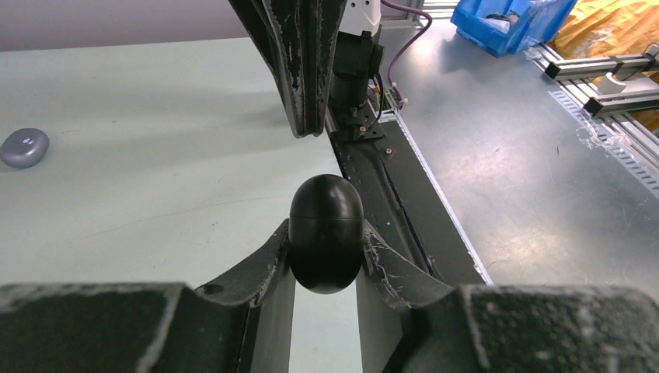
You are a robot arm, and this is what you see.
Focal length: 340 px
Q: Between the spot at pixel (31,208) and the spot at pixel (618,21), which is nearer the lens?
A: spot at pixel (31,208)
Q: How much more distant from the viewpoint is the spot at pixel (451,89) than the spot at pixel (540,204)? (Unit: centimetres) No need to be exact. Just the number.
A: 16
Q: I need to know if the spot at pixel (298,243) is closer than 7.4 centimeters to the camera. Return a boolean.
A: False
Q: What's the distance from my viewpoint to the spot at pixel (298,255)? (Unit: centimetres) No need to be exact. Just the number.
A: 10
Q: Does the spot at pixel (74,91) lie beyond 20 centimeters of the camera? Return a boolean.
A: True
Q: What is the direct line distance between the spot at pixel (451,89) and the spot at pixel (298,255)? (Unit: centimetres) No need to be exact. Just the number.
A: 63
